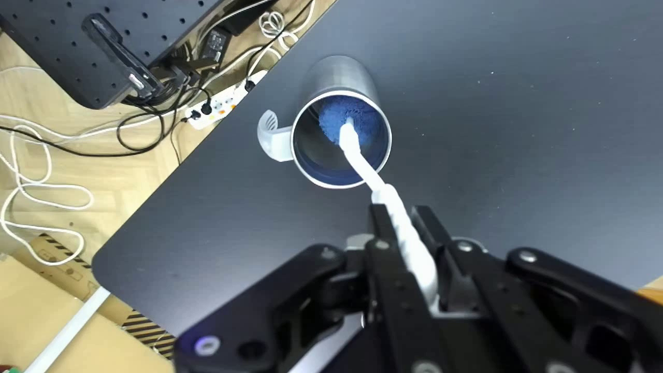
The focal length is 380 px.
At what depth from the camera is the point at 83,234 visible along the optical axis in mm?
1503

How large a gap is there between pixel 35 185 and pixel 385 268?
1720 millimetres

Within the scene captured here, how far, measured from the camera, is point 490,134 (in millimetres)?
550

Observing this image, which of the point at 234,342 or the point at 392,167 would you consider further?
the point at 392,167

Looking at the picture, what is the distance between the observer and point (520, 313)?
8.7 cm

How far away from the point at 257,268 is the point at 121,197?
3.420 feet

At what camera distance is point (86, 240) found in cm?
151.5

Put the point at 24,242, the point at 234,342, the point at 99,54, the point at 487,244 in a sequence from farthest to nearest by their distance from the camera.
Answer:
1. the point at 24,242
2. the point at 487,244
3. the point at 99,54
4. the point at 234,342

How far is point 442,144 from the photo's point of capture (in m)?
0.557

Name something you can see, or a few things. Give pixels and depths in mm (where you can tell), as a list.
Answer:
- flask [339,74]
- black table [492,156]: 564 mm

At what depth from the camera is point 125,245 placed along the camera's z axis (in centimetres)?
63.0

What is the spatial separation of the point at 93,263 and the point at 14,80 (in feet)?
3.319

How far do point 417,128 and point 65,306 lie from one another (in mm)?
1407

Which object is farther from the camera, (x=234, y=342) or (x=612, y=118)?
(x=612, y=118)

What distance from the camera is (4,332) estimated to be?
3.778ft

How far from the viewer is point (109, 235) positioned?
59.46 inches

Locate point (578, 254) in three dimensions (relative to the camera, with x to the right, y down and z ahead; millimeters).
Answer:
(413, 111, 640)

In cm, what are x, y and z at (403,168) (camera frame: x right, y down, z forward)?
(10.5, -3.1, 57.1)
